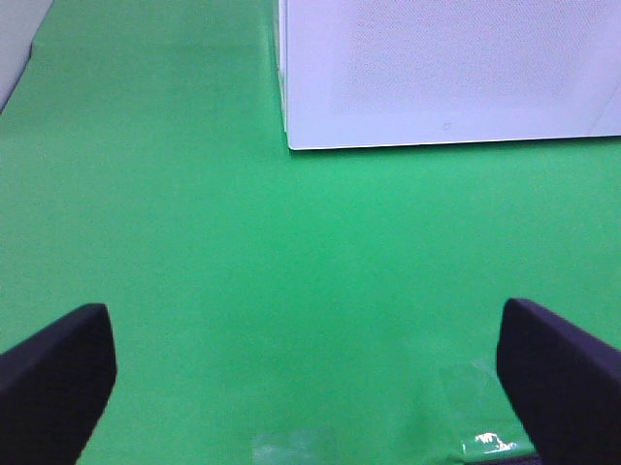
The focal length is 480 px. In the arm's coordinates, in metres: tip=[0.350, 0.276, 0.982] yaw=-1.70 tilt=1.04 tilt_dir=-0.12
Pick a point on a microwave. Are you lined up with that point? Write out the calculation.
Microwave: at (446, 73)
Where the gripper would land if lowered vertically: below the picture
Offset right in the picture ≈ 0.141 m
Offset up in the picture ≈ 0.365 m
Picture right, in the arm's axes = (cos(yaw), sin(yaw)) = (cos(-1.70), sin(-1.70)) = (-0.129, -0.992)
Picture up, in the arm's axes = (-sin(yaw), cos(yaw)) = (0.992, -0.129)
Move = offset right × picture right + offset up × picture up = 0.141 × (-0.129, -0.992) + 0.365 × (0.992, -0.129) = (0.344, -0.187) m
Target = tip + move = (0.350, 0.276) + (0.344, -0.187) = (0.694, 0.089) m
Distance to move = √(0.344² + (-0.187)²) = 0.392 m
Lined up (within 0.02 m)? 0.392 ≥ 0.02, so no
